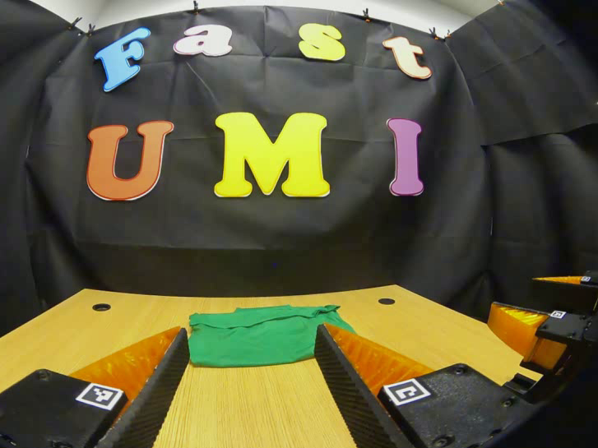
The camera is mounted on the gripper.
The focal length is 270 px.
> Work out how far pixel (395, 381) is from the camera's viewpoint. (in cm) Roughly is fine.
about 9 cm
> Which of pixel (192, 198) and the shirt at (257, 336) is at the front, depth-wise?
the shirt at (257, 336)
> Estimate how far pixel (273, 99) lies from the shirt at (257, 336) in the physical scene. (in cm) Roughly is fine.
about 76 cm
> Could you estimate how far pixel (273, 99) is from the camera, in cm? Roughly is fine.
about 75 cm
> Distance of pixel (418, 147) from the lens, in cm? Roughly is fine.
about 83 cm
